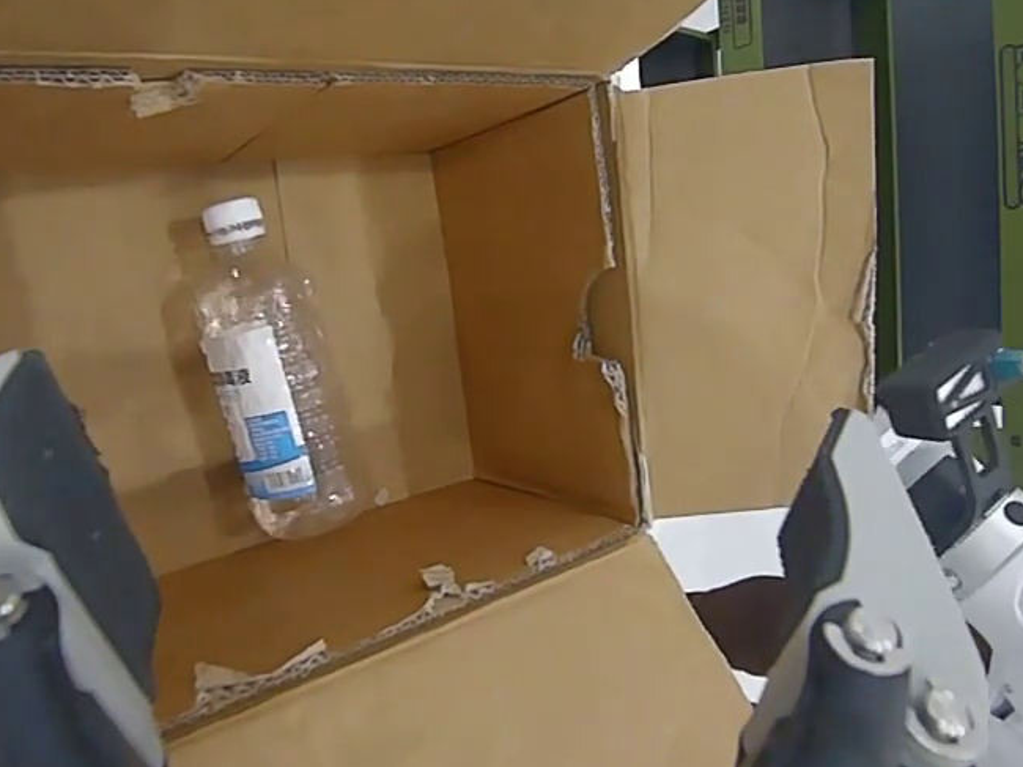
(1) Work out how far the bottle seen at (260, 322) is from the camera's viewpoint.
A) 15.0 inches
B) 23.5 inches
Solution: A)
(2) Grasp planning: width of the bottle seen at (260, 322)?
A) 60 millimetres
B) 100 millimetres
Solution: A)
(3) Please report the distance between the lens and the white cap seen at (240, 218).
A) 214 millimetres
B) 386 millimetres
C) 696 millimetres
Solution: B)
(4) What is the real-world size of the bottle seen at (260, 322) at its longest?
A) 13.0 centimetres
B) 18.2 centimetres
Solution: B)
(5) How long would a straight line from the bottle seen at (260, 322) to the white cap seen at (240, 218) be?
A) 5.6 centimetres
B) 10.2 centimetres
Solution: A)
